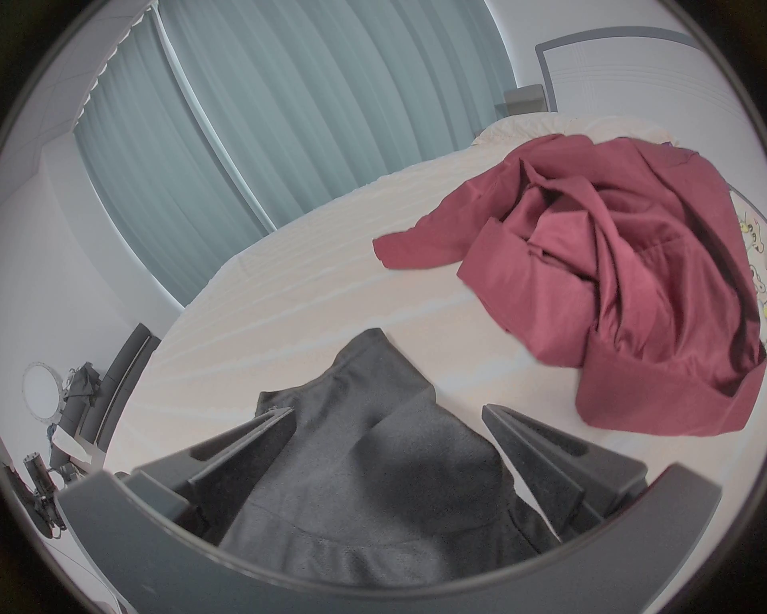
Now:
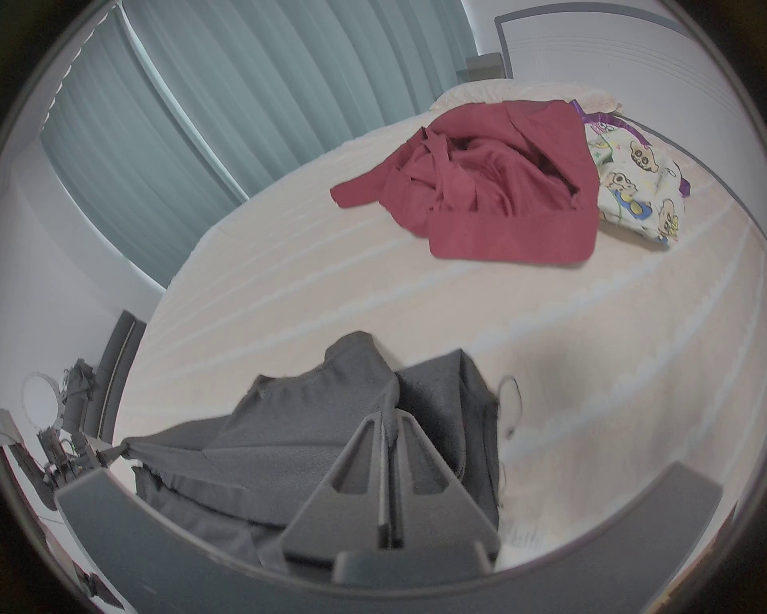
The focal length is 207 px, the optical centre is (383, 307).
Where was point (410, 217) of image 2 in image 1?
[538, 329]
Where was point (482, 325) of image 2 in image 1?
out of view
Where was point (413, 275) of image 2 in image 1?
hidden
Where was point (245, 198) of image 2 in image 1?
[272, 228]
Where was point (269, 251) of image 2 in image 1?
[281, 315]
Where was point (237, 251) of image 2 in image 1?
[247, 298]
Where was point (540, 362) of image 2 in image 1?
out of view
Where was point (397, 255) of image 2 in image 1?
[510, 400]
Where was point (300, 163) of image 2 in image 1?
[332, 197]
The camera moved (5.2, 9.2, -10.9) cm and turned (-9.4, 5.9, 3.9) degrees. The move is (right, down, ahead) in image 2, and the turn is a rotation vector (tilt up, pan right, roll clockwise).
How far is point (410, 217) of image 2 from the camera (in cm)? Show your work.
In image 1: (538, 329)
Lens distortion: too large to triangulate
Depth by eye ≈ 22.6 cm
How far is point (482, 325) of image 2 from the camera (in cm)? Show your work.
In image 1: out of view, so can't triangulate
Depth by eye ≈ 15.2 cm
